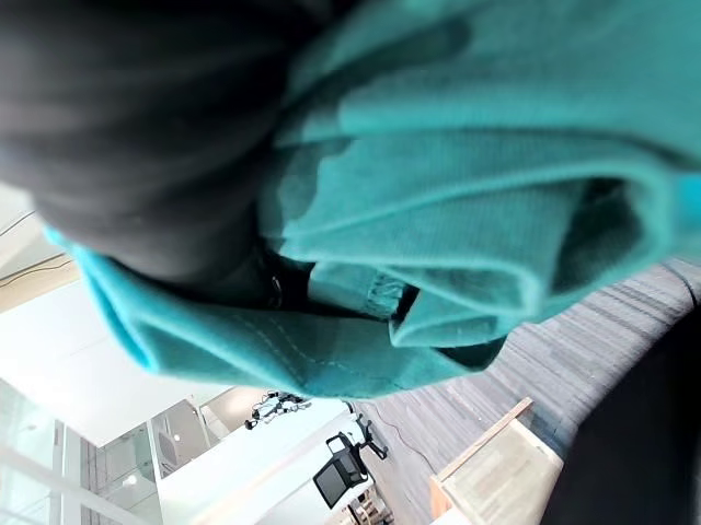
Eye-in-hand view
Measured from the camera, the point at (291, 356) is 78 millimeters away.
In this image, the depth of the point at (335, 24) is roughly 51 millimeters.
Between the point at (391, 231) and the point at (291, 356), the distance is 38 millimeters.
Seen from the camera, the point at (284, 326) lies further off than the point at (543, 45) by about 30 millimeters.
